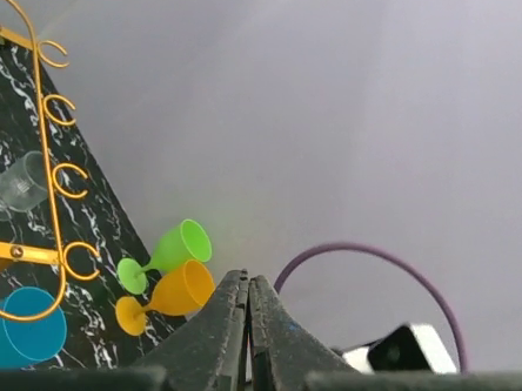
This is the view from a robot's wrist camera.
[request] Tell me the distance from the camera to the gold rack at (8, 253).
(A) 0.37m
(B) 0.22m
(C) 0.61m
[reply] A
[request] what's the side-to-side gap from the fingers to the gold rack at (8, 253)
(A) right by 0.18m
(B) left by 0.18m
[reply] B
